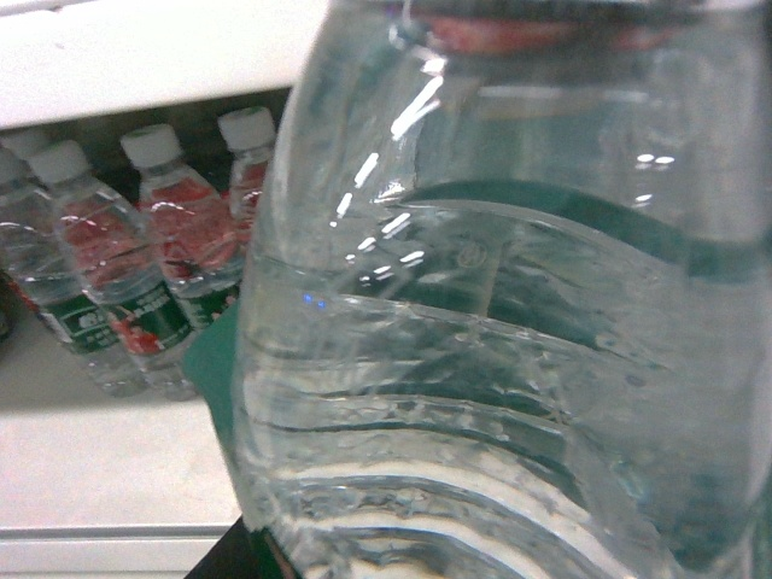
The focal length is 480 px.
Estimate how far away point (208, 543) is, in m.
0.326
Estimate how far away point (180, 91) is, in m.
0.145
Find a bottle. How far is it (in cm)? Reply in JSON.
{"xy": [100, 229], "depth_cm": 33.5}
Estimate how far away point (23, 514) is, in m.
0.365
